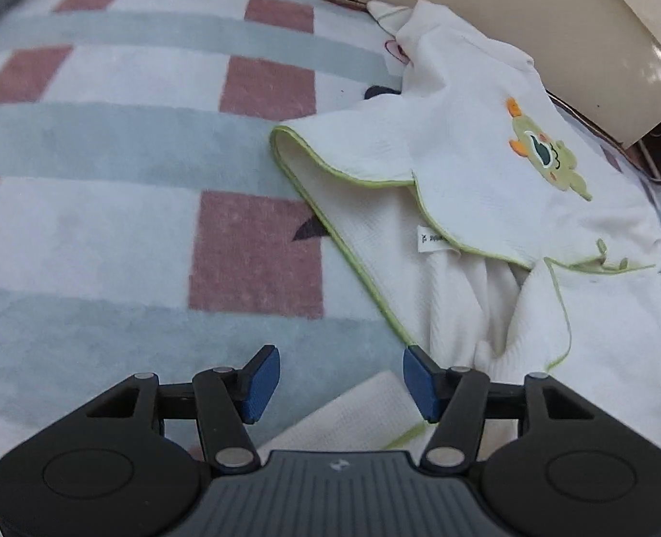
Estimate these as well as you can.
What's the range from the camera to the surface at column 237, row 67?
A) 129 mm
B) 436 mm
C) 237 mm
C
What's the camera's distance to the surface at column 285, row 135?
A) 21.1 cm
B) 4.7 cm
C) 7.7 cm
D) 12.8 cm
A
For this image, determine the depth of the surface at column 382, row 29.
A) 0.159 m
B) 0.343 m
B
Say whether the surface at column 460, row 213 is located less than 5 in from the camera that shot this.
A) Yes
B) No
B
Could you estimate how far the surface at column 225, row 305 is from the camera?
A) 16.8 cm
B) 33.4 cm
A
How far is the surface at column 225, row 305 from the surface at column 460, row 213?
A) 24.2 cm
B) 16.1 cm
B
